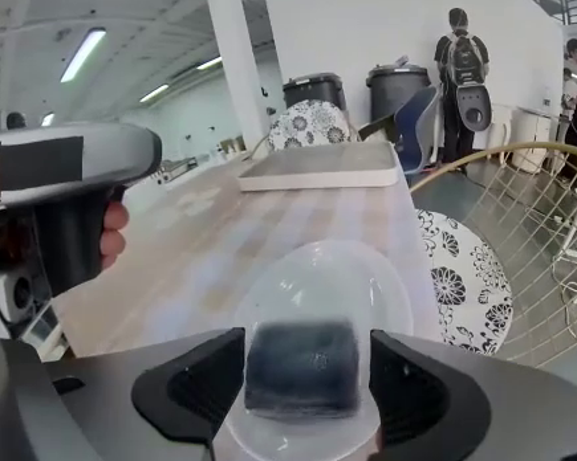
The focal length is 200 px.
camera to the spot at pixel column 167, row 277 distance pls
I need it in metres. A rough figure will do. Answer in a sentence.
I'd say 0.2 metres.
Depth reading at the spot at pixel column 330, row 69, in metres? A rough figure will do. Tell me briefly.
About 1.9 metres from the camera.
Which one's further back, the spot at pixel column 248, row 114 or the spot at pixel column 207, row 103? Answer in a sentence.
That's the spot at pixel column 207, row 103.
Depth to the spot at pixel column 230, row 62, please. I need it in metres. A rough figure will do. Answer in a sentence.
Its depth is about 1.5 metres.
